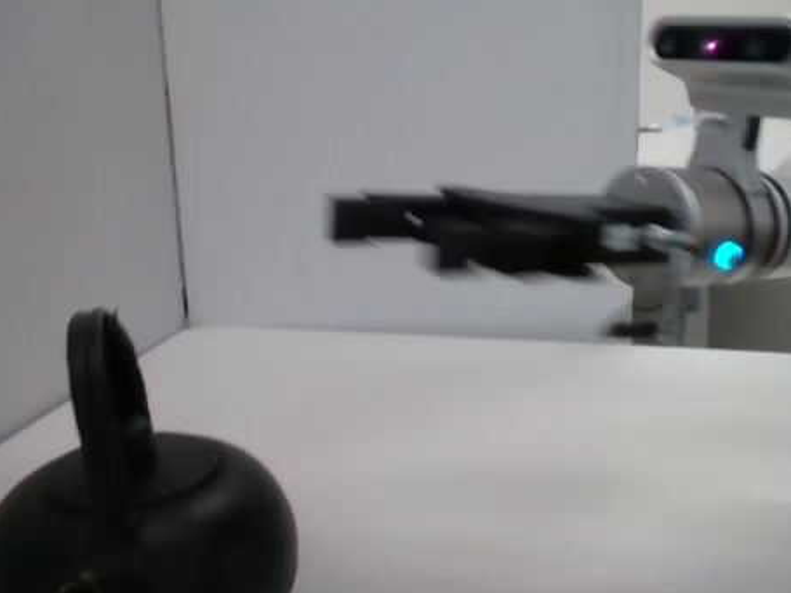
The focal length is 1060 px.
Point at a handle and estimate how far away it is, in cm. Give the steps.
Location: (106, 381)
Endpoints: (93, 312), (128, 505)
Size in pixels = √((128 - 93)² + (505 - 312)²) = 196 px
Physical size ≈ 8.1 cm
Depth = focal length × physical size / size in pixels = 1060 × 8.1 / 196 = 43.8 cm
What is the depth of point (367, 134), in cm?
89.8
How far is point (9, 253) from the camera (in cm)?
71.6
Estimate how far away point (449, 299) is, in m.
0.927
